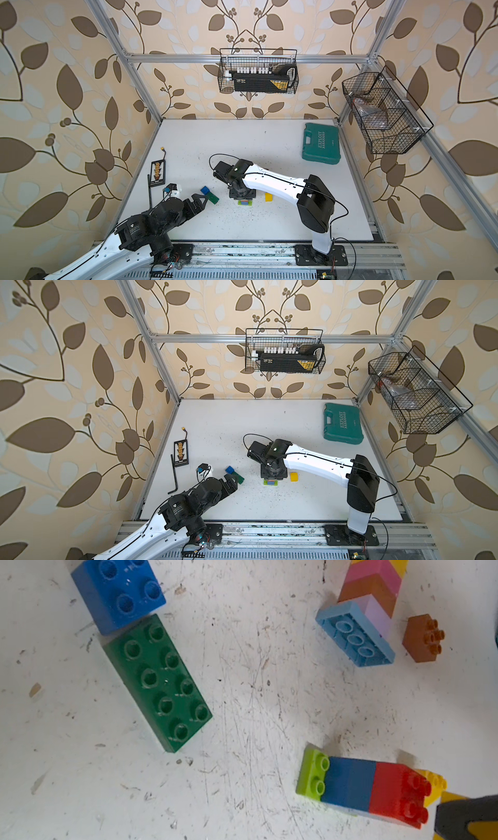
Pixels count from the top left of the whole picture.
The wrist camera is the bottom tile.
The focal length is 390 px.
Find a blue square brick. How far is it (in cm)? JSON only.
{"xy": [120, 584], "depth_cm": 18.3}
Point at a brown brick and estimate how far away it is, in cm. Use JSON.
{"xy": [423, 640], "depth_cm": 36.7}
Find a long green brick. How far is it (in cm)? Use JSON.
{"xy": [159, 685], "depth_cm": 20.2}
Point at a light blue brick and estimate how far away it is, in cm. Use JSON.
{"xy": [356, 635], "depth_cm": 29.4}
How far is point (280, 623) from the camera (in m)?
0.27
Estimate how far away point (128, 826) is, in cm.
19.8
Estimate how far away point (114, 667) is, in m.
0.20
